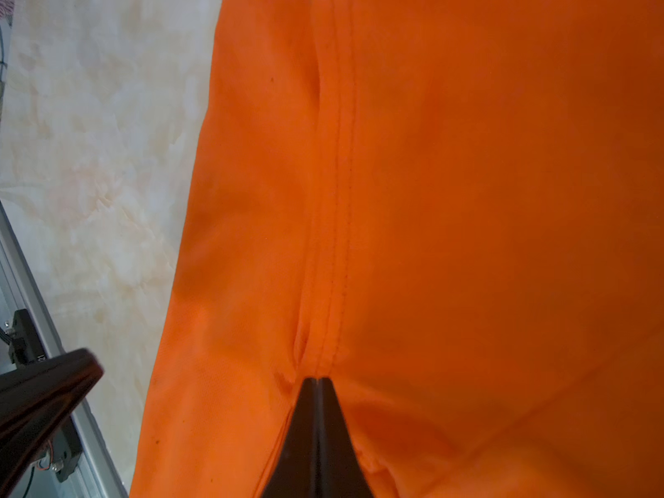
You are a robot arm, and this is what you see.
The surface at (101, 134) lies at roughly 21 centimeters from the camera.
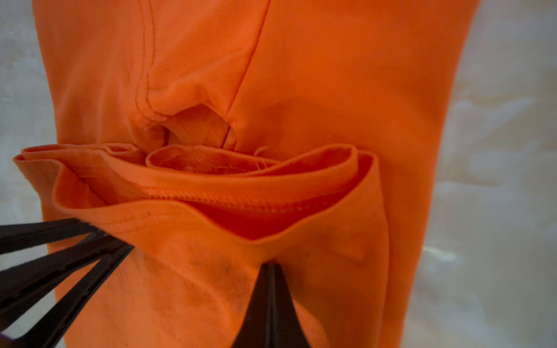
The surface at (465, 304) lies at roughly 8 centimeters from the camera.
